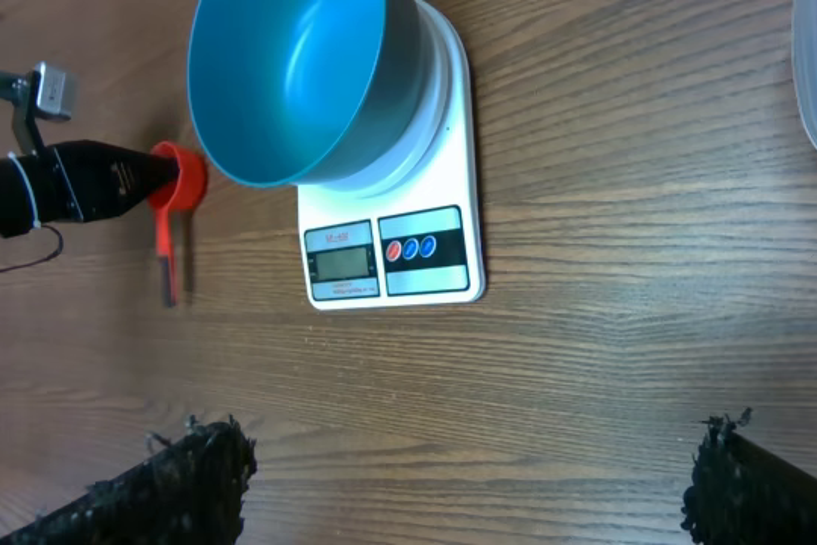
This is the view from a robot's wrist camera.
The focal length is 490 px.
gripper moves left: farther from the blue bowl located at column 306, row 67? no
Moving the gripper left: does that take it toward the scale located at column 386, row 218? yes
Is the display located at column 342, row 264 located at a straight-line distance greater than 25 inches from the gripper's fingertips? no
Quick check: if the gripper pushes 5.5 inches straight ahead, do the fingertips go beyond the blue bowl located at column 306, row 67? no
